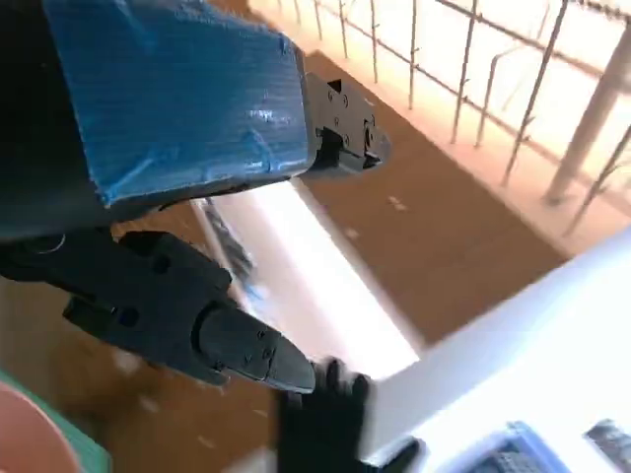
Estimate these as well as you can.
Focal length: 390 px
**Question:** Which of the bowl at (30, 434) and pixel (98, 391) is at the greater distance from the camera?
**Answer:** Pixel (98, 391).

